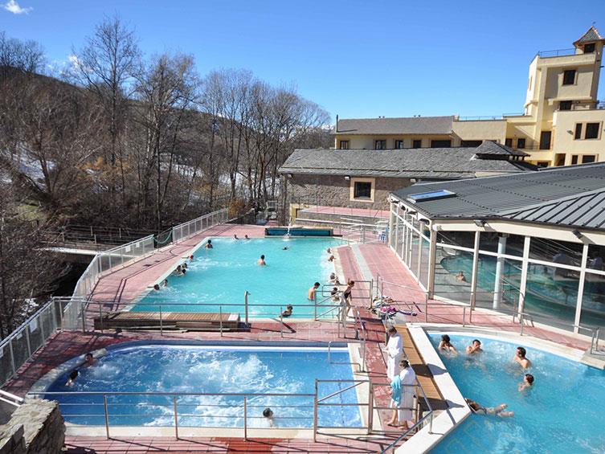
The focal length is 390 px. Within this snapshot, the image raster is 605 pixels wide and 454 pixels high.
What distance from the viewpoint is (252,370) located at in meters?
9.50

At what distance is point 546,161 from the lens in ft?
116

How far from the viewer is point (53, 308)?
10.5 m

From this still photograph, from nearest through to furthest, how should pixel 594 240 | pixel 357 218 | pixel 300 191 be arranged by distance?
pixel 594 240, pixel 357 218, pixel 300 191

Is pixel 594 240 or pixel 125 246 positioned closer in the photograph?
pixel 594 240

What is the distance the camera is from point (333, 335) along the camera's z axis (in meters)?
10.7

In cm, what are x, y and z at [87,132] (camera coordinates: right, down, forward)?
(-1609, -711, 2953)

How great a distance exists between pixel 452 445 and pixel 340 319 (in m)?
5.19

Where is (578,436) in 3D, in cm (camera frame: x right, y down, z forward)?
(496, 376, 707)

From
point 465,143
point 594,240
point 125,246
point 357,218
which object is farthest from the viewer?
point 465,143

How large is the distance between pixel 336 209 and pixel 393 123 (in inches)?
707

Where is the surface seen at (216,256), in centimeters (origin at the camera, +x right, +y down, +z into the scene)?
(-443, 153, 2031)

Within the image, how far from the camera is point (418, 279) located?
14734mm

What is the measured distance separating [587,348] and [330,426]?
6.89m

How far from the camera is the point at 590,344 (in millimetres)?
9820

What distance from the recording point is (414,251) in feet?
52.5

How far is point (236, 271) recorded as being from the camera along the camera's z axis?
716 inches

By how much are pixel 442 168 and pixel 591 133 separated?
13.3 meters

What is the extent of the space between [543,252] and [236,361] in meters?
8.67

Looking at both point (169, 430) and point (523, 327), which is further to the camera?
point (523, 327)

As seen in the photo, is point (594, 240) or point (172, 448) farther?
point (594, 240)

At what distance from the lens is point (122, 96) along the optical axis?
104ft

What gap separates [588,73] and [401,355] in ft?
126
